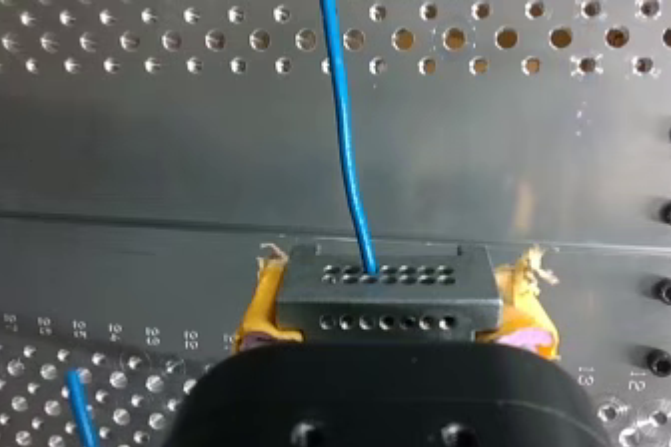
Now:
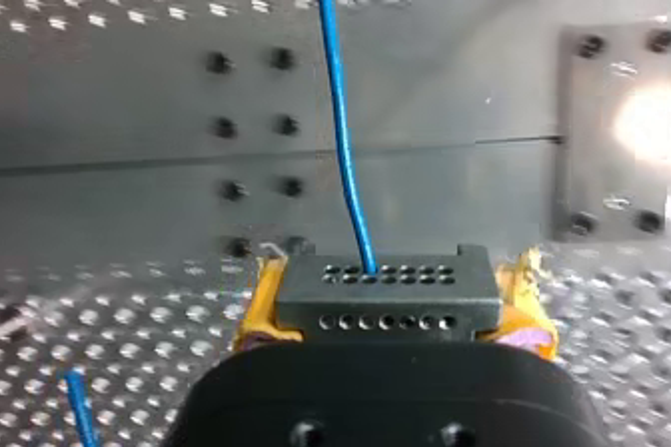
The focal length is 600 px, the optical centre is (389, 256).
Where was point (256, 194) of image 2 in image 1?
out of view
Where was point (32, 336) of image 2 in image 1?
hidden
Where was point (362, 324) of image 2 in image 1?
moved
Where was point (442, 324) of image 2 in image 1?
moved
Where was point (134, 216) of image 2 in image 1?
hidden
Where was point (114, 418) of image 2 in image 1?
out of view
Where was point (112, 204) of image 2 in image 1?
hidden
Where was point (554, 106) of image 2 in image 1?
out of view
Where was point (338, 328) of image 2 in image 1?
moved
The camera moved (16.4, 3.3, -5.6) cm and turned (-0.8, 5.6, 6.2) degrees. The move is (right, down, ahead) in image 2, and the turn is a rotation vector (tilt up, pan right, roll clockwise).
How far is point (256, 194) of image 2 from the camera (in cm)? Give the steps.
In image 1: out of view, so can't triangulate
Depth ≈ 30.4 cm
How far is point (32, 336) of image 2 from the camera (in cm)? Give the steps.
In image 1: hidden, so can't triangulate
Depth ≈ 33.6 cm
